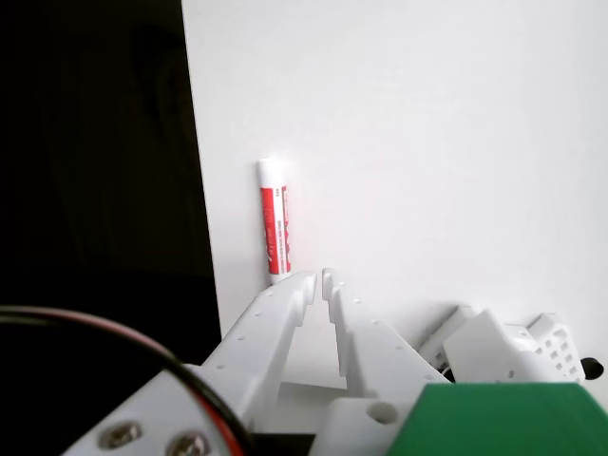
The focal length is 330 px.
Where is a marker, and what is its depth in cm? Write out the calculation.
Location: (274, 219)
Endpoints: (263, 220), (288, 217)
Apparent size = √((288 - 263)² + (220 - 217)²) = 25 px
Real size ≈ 1.6 cm
Depth = focal length · real size / apparent size = 330 · 1.6 / 25 = 21.1 cm
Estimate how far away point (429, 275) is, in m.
0.229
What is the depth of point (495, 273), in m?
0.221
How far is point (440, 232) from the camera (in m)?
0.218
